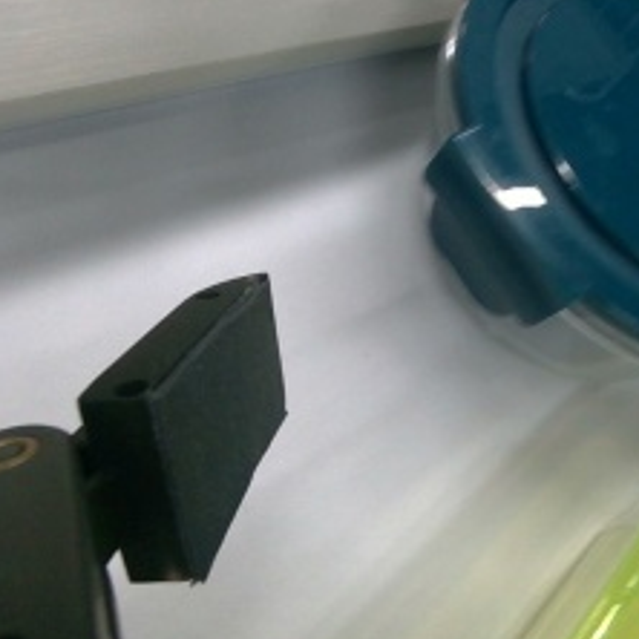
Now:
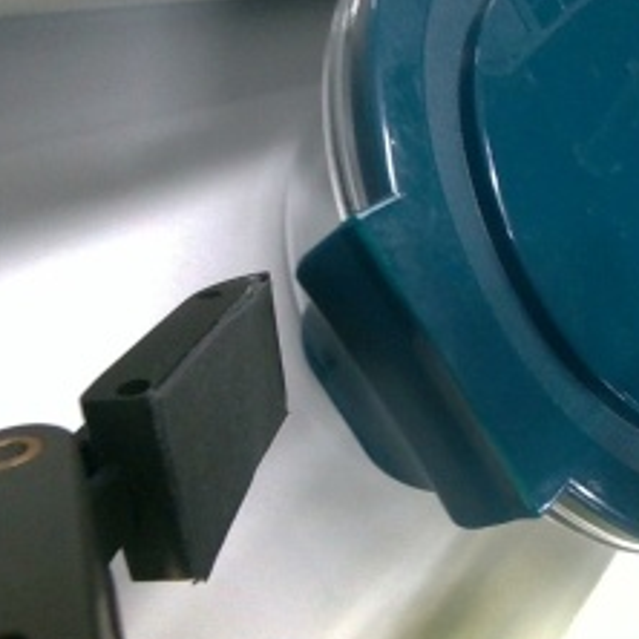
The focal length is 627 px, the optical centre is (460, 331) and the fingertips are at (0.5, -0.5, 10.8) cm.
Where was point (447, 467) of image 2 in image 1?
[518, 289]
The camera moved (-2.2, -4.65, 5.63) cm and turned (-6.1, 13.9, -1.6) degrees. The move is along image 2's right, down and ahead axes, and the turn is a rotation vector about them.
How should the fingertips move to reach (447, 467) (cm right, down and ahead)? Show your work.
Match in image 1: (518, 289)
Lens distortion: small
Corrected for the turn = (518, 289) rotated by (6.1, -13.9, 1.6) degrees = (367, 220)
Shift in y = 220 - 467 = -247 px
Pixels from centre = 220 - 331 = -111 px
Depth = (focal length · move down - pixels from centre · move ahead) / shift = (627 · (-4.65) - (-111) · 5.63) / (-247) = (-2915.55 - (-624.93)) / (-247) = -2290.62 / (-247) = 9.3 cm
Right of the camera = (x - centre x) · depth / focal length = (447 - 460) · 9.3 / 627 = -0.2 cm
Down from the camera = (y - centre y) · depth / focal length = (467 - 331) · 9.3 / 627 = 2.0 cm
Offset = (right, down, depth) - fingertips = (-0.2, 2.0, 9.3) - (0.5, -0.5, 10.8) = (-0.7, 2.5, -1.5) cm
Between the fingers? no
